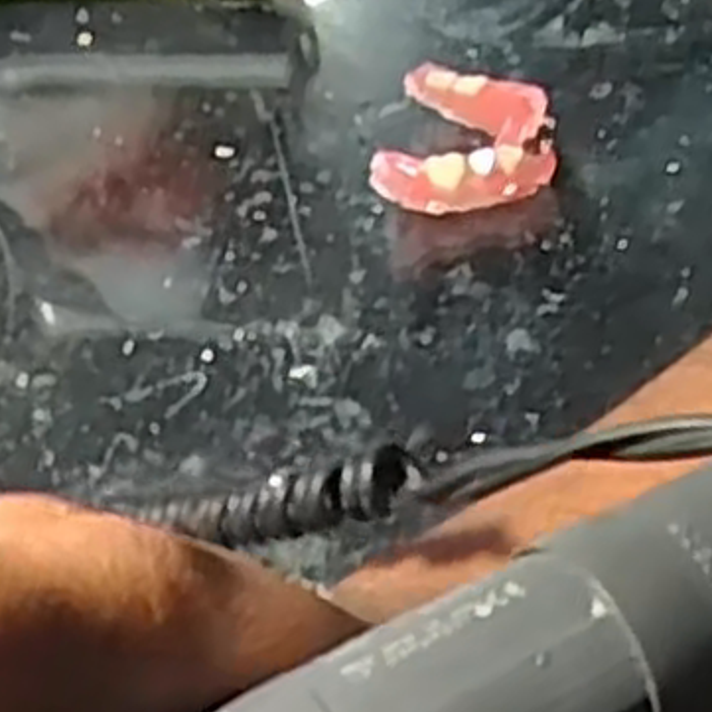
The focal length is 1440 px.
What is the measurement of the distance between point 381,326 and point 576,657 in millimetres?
244

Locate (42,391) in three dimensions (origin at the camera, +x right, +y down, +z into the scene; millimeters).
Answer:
(-81, 10, 388)

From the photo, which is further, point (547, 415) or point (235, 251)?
point (235, 251)

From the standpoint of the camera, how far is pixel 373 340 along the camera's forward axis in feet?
1.26

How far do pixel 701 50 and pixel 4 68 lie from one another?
0.802 feet

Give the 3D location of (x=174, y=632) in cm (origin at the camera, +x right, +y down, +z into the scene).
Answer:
(-1.8, 2.8, 14.9)

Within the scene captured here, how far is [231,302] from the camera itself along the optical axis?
0.41m

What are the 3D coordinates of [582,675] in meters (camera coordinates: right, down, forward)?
(0.024, 0.033, 0.147)

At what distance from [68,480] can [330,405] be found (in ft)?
0.22

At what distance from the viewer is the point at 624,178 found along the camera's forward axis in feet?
1.36

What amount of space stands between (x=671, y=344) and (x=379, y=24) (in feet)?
0.63

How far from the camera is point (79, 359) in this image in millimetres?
394

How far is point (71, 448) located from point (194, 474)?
37mm

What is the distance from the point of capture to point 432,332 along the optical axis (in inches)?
15.02

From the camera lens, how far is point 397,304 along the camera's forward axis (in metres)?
0.39

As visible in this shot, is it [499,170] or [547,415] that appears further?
[499,170]

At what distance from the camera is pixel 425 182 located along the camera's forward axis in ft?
1.35

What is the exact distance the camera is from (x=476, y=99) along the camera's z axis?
44.2cm

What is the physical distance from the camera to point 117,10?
52.7 centimetres

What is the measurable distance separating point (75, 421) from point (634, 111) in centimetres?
19.0
